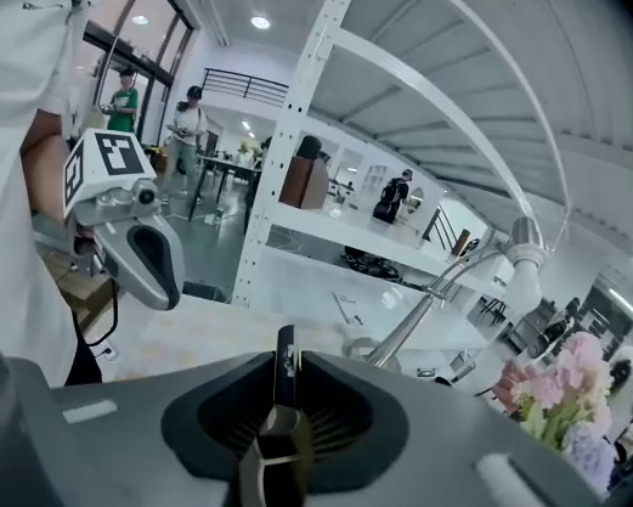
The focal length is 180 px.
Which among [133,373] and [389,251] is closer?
[133,373]

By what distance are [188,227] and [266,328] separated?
6.592 feet

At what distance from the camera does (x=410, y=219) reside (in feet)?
12.111

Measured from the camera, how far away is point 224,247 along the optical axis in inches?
69.88

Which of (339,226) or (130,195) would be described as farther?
(339,226)

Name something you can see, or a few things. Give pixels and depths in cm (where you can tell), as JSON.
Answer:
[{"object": "holder", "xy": [266, 479]}, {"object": "remote", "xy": [286, 366], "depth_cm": 8.9}]

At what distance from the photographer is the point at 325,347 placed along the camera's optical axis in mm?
434

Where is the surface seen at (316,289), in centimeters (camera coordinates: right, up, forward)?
(0.1, -16.8, 83.8)

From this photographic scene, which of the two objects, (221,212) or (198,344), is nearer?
(198,344)

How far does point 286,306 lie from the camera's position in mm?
653

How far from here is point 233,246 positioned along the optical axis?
1867mm

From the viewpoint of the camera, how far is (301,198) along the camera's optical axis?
0.412 metres

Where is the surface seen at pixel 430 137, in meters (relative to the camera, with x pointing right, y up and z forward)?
(0.467, 0.460, 0.630)

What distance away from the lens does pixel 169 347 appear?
259 millimetres

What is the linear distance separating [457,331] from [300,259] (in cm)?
127.4

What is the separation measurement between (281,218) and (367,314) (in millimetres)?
633

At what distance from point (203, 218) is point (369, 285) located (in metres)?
2.218

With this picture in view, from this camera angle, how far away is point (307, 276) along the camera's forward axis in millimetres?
922
